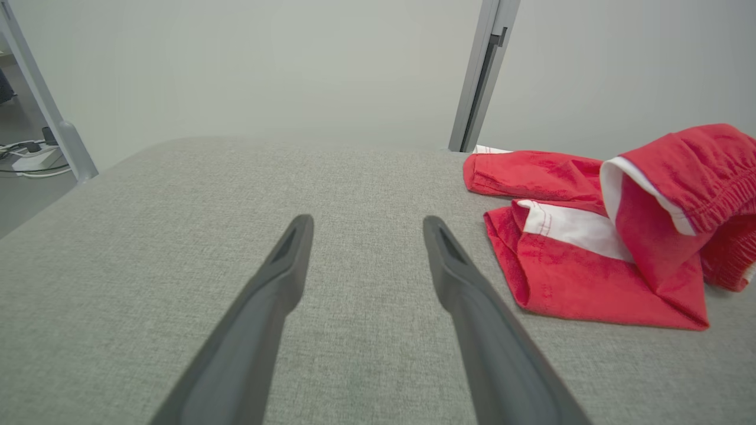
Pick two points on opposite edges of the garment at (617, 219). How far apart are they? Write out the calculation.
Physical span ≈ 11.1 cm
Endpoints: (610, 160), (630, 323)
Span in pixels = √((630 − 610)² + (323 − 160)²) = 164 px
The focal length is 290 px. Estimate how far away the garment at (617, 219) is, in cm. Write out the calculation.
Distance from the camera = focal length × physical span ÷ span in pixels = 290 × 11.1 ÷ 164 = 19.6 cm
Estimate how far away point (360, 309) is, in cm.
18.4
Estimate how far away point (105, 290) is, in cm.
18.7
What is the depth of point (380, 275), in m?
0.204
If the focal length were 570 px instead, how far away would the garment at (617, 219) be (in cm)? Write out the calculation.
Distance from the camera = focal length × physical span ÷ span in pixels = 570 × 11.1 ÷ 164 = 38.6 cm
